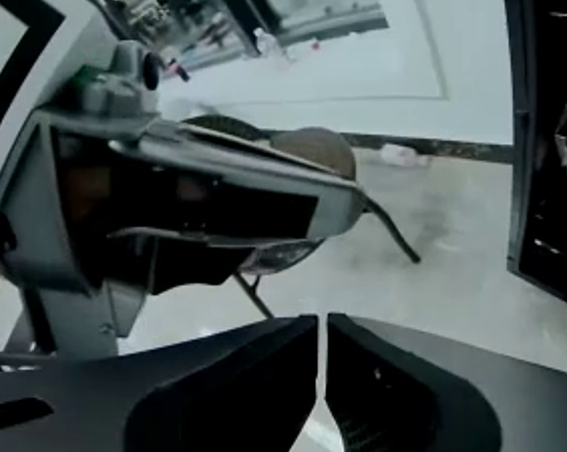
(1) Need depth of pixel (268, 87) from the camera.
A. 83.5 cm
B. 119.4 cm
C. 170.6 cm
Solution: B
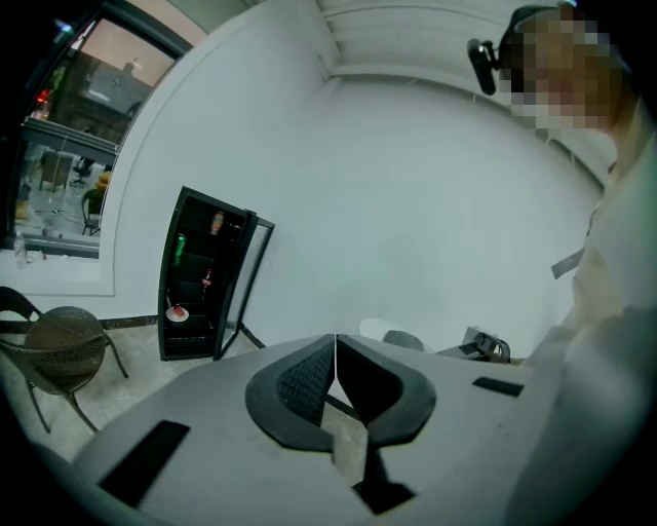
(2) Need depth of pixel (263, 316) from the camera.
A. 231.6 cm
B. 113.8 cm
Solution: B
